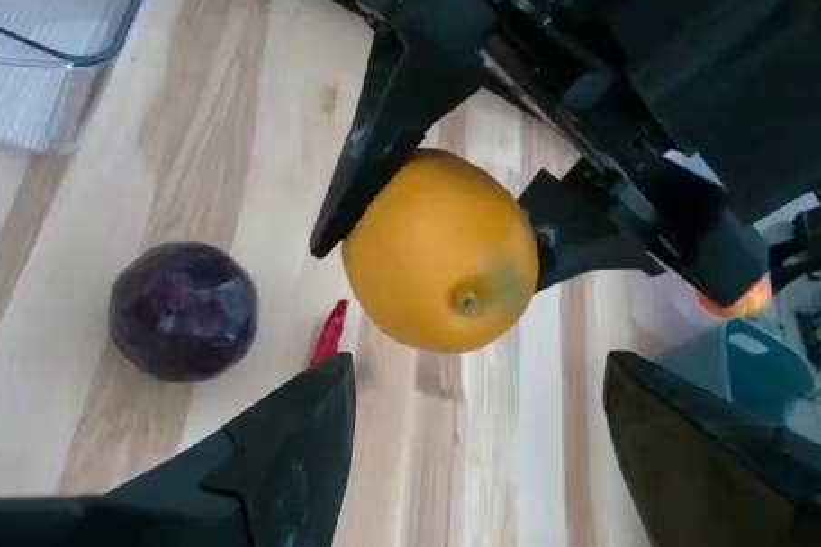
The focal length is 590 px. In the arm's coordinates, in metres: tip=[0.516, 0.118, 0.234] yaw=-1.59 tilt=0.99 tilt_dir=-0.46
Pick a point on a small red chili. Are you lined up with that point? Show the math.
Small red chili: at (330, 330)
Where the gripper would land if lowered straight down: (190, 512)
Gap right in the image: about 0.057 m
Gap up in the image: about 0.103 m
Image right, in the arm's axes = (cos(yaw), sin(yaw)) = (cos(-1.59), sin(-1.59)) = (-0.019, -1.000)
Image up, in the arm's axes = (-sin(yaw), cos(yaw)) = (1.000, -0.019)
Move = gap right * image right + gap up * image up = 0.057 * (-0.019, -1.000) + 0.103 * (1.000, -0.019) = (0.102, -0.059) m
New position = tip + move = (0.516, 0.118) + (0.102, -0.059) = (0.618, 0.059) m
Length of the move = sqrt(0.102^2 + (-0.059)^2) = 0.118 m
Lined up (within 0.02 m)? 0.118 >= 0.02, so no
